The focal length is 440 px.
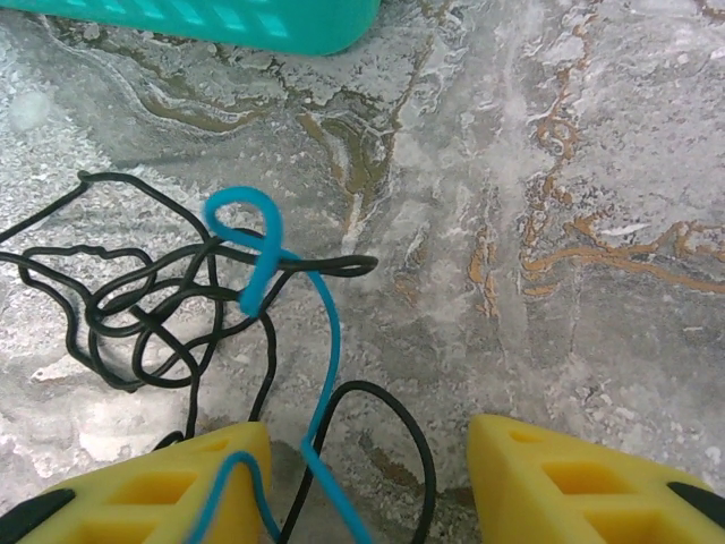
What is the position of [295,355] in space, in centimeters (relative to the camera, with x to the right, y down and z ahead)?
(-1.6, 1.9, 10.2)

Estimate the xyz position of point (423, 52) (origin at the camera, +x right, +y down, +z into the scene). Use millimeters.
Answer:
(16, -58, 117)

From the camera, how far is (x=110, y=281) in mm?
110

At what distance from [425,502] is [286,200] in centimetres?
7.7

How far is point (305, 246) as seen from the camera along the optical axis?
108 millimetres

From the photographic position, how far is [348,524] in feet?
0.31

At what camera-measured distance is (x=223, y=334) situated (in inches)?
4.09

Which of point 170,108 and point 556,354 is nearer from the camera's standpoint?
point 556,354

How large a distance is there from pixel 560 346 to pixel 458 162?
49 millimetres

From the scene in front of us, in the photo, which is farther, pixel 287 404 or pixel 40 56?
pixel 40 56

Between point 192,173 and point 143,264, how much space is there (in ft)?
0.09

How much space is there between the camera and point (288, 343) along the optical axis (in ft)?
0.34

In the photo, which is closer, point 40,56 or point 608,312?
point 608,312

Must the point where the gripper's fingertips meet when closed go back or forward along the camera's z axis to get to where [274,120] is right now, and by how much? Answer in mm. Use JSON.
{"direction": "forward", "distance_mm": 23}

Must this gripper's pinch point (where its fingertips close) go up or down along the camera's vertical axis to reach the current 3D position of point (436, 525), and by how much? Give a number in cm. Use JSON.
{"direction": "down", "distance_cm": 1.8}

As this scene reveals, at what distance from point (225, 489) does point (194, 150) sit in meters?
0.08

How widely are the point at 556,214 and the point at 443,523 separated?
2.90 inches

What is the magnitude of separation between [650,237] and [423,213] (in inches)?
2.08

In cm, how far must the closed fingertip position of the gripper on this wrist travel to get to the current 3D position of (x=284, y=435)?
1.9

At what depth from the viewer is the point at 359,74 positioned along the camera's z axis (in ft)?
0.38

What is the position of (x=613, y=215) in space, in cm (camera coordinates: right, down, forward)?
(5.9, -1.3, 10.4)

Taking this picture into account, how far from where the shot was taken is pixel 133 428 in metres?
0.10

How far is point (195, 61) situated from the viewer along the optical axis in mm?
122

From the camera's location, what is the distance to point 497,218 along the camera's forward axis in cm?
10.6

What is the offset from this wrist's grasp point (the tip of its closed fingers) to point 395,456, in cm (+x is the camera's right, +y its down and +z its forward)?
(0.6, 0.5, 0.3)
